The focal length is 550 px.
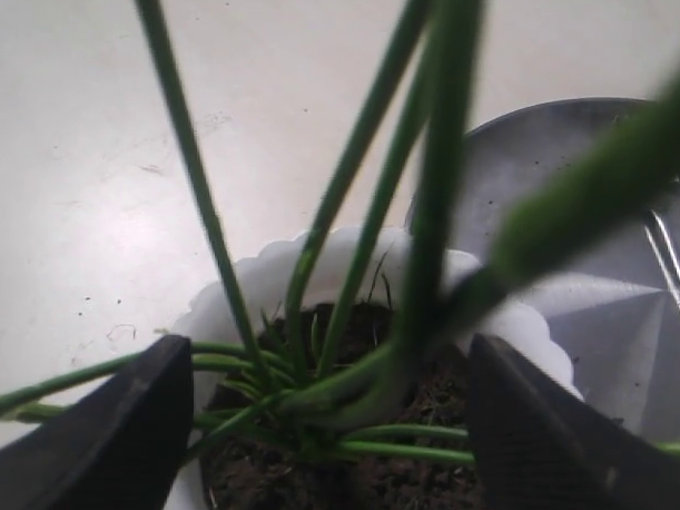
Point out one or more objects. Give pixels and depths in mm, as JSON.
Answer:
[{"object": "crumbly soil", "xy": [425, 464], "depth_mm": 172}]

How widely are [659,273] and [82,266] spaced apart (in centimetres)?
28.5

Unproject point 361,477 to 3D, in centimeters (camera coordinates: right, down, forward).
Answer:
(0.6, 6.7, 17.0)

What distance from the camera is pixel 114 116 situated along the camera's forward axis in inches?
13.45

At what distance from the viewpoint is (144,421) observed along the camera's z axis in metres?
0.09

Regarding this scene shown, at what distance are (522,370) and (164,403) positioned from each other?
0.212 feet

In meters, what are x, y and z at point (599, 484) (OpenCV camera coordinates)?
(0.032, 0.028, 0.069)

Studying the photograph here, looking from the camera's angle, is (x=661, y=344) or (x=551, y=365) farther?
(x=661, y=344)

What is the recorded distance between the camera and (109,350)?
254 mm

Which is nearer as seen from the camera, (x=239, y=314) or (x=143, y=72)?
(x=239, y=314)

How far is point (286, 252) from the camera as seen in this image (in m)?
0.19

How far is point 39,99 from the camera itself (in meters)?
0.35

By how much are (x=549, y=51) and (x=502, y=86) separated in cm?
5.3

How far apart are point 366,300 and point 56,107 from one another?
0.27 meters

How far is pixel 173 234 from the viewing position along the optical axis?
289 millimetres

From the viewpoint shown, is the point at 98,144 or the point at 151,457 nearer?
the point at 151,457

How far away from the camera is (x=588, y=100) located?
1.076 ft

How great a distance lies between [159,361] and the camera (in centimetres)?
10.1
